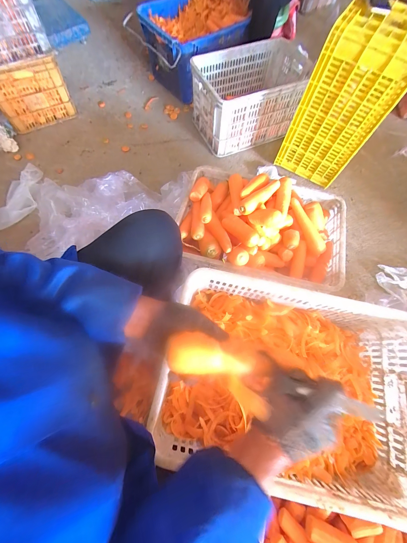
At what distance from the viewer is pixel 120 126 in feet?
3.954

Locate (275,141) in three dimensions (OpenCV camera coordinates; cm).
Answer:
(39.7, -71.6, 118.8)

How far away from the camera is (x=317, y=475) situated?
46.6 centimetres

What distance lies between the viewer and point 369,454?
1.812 ft

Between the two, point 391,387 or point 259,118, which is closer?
point 391,387

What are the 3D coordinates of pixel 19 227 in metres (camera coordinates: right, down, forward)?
(-0.832, -0.200, 0.976)

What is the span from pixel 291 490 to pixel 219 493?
28.4 cm

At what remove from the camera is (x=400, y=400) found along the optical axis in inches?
21.47

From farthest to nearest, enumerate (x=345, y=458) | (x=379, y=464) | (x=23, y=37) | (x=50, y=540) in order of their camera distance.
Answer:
(x=23, y=37)
(x=379, y=464)
(x=345, y=458)
(x=50, y=540)

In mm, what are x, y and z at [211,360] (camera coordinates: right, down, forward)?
(11, 122, 298)

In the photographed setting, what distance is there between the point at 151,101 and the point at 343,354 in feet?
5.008

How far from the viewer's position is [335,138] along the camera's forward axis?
887 millimetres

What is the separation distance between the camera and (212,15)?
1.157m

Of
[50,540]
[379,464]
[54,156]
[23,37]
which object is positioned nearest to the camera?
[50,540]

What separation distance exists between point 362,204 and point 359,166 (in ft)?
0.910

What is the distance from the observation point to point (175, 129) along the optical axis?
122.0 cm

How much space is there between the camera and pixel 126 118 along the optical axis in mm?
1257

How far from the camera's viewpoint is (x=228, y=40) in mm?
1067

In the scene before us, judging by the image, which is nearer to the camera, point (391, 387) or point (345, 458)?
point (345, 458)

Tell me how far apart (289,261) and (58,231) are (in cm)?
83.3

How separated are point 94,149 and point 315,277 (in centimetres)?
129.2

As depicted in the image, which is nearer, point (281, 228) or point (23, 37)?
point (281, 228)

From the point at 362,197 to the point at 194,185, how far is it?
3.208ft
